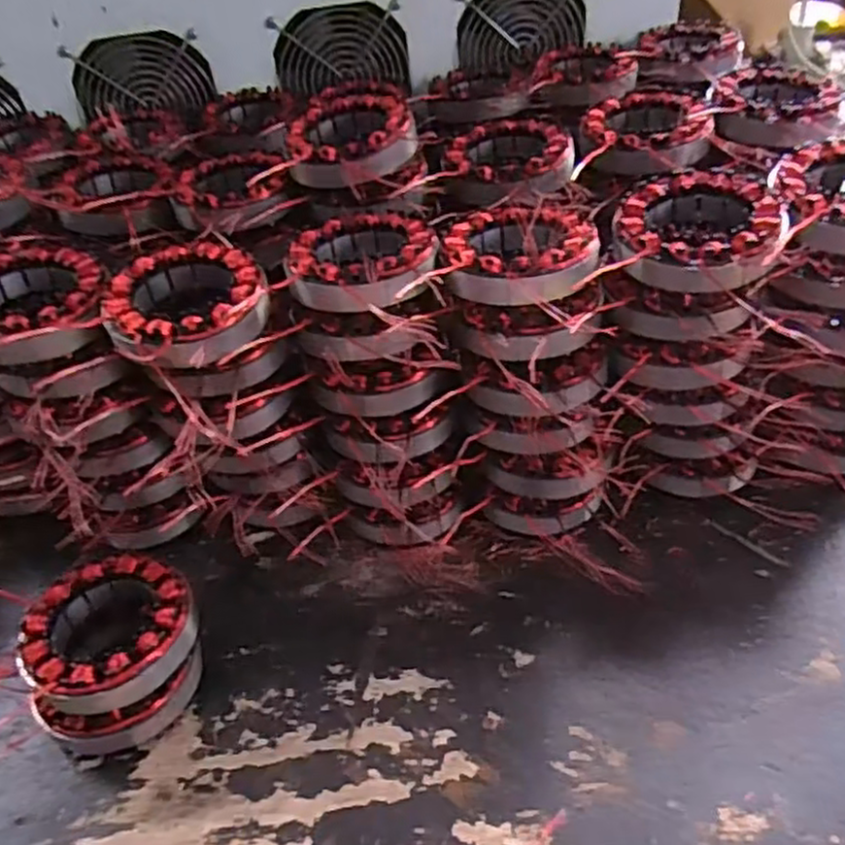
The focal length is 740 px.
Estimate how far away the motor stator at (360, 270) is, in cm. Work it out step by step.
Endpoints: (286, 275), (437, 250)
Physical size ≈ 8.8 cm
Size in pixels = √((437 − 286)² + (275 − 250)²) = 153 px
Depth = focal length × physical size / size in pixels = 740 × 8.8 / 153 = 42.6 cm
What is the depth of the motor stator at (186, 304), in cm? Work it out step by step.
Endpoints: (101, 305), (270, 305)
Physical size ≈ 9.4 cm
Size in pixels = 270 − 101 = 169 px
Depth = focal length × physical size / size in pixels = 740 × 9.4 / 169 = 41.2 cm
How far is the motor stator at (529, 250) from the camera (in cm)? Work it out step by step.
Endpoints: (440, 252), (599, 252)
Physical size ≈ 9.0 cm
Size in pixels = 599 − 440 = 159 px
Depth = focal length × physical size / size in pixels = 740 × 9.0 / 159 = 41.9 cm
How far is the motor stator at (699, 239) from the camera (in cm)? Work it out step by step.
Endpoints: (612, 229), (784, 229)
Physical size ≈ 9.5 cm
Size in pixels = 784 − 612 = 172 px
Depth = focal length × physical size / size in pixels = 740 × 9.5 / 172 = 40.9 cm
